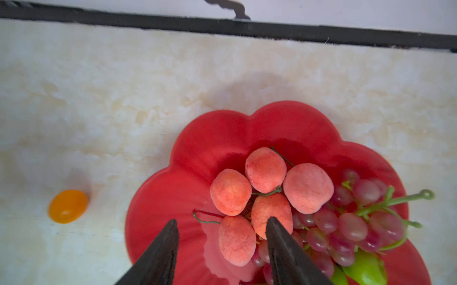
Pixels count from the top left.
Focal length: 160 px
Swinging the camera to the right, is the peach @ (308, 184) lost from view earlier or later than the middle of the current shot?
later
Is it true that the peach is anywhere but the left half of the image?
yes
